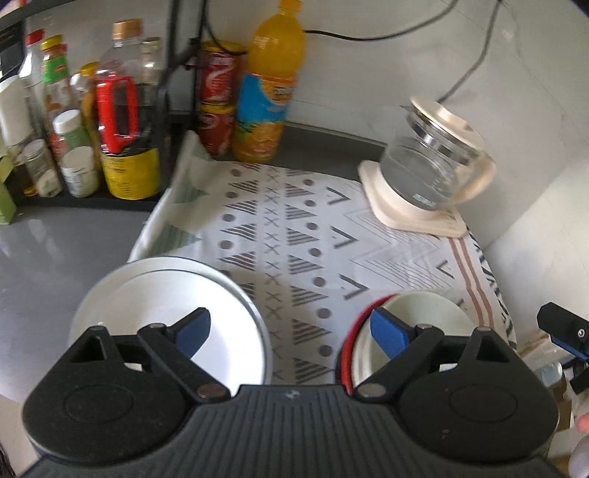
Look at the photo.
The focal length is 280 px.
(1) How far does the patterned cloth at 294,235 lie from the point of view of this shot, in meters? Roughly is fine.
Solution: 0.40 meters or so.
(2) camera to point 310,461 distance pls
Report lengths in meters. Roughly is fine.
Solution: 0.04 meters from the camera.
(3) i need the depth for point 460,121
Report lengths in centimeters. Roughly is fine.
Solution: Estimated at 34 centimeters.
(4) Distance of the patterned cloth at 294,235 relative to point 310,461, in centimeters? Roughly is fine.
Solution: Roughly 36 centimeters.
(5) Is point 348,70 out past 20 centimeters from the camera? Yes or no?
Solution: yes
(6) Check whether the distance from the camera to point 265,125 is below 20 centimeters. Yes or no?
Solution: no
